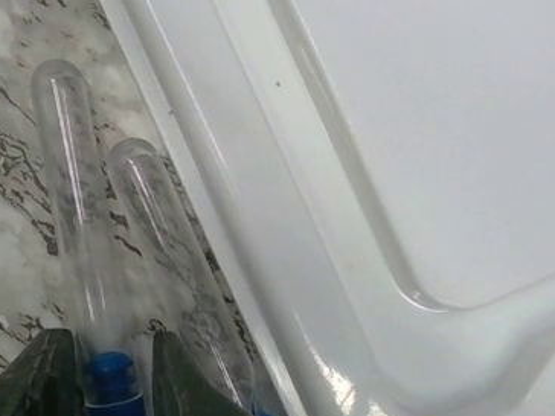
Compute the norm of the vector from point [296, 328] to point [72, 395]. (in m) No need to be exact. Roughly 0.05 m in a straight line.
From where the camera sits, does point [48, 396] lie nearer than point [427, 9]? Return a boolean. true
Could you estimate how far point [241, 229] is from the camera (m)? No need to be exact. About 0.15 m from the camera.
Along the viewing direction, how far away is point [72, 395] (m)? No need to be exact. It's about 0.13 m away.
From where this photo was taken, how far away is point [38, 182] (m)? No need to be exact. Point [38, 182] sits about 0.15 m away.
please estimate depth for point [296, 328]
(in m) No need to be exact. That's 0.14 m.
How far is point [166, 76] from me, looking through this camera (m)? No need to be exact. Roughly 0.15 m from the viewpoint.
